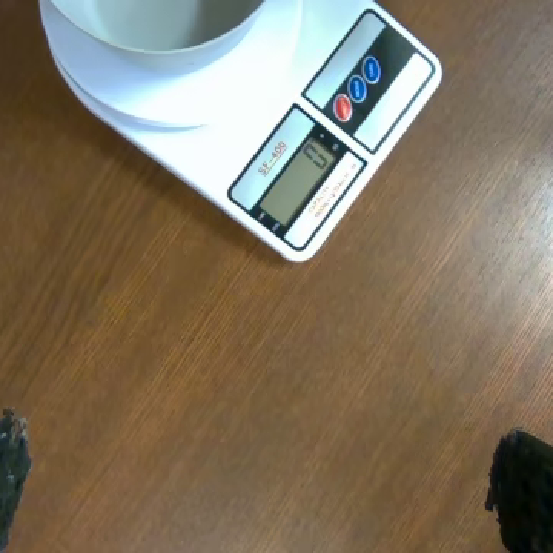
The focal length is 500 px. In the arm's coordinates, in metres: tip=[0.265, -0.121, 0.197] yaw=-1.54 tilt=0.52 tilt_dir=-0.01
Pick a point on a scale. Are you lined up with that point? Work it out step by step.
Scale: at (275, 128)
Where the gripper would land: (258, 354)
Gap right in the picture: about 0.008 m
Gap up in the picture: about 0.131 m
Picture right, in the arm's axes = (cos(yaw), sin(yaw)) = (cos(-1.54), sin(-1.54)) = (0.031, -1.000)
Picture up, in the arm's axes = (-sin(yaw), cos(yaw)) = (1.000, 0.031)
Move = gap right * picture right + gap up * picture up = 0.008 * (0.031, -1.000) + 0.131 * (1.000, 0.031) = (0.131, -0.004) m
Target = tip + move = (0.265, -0.121) + (0.131, -0.004) = (0.396, -0.125) m
Length of the move = sqrt(0.131^2 + (-0.004)^2) = 0.131 m
Lined up (within 0.02 m)? 0.131 >= 0.02, so no
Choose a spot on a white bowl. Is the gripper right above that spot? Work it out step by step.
White bowl: at (172, 36)
Where the gripper would land: (258, 354)
Gap right in the picture: about -0.049 m
Gap up in the picture: about 0.172 m
Picture right, in the arm's axes = (cos(yaw), sin(yaw)) = (cos(-1.54), sin(-1.54)) = (0.031, -1.000)
Picture up, in the arm's axes = (-sin(yaw), cos(yaw)) = (1.000, 0.031)
Move = gap right * picture right + gap up * picture up = -0.049 * (0.031, -1.000) + 0.172 * (1.000, 0.031) = (0.170, 0.054) m
Target = tip + move = (0.265, -0.121) + (0.170, 0.054) = (0.435, -0.067) m
Length of the move = sqrt(0.170^2 + 0.054^2) = 0.178 m
Lined up (within 0.02 m)? 0.178 >= 0.02, so no
